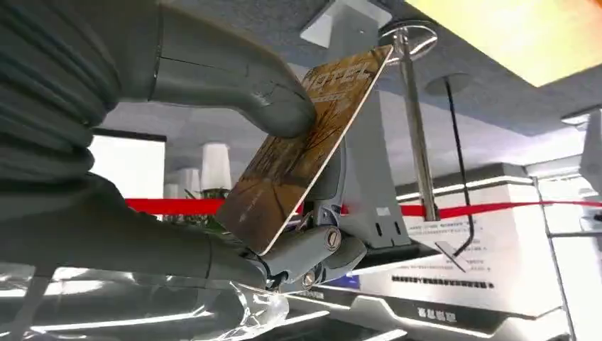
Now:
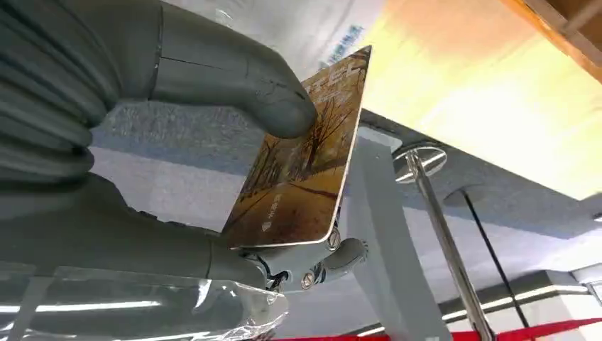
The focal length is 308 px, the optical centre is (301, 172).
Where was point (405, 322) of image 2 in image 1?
[360, 194]
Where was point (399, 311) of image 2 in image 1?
[357, 184]
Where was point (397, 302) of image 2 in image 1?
[357, 177]
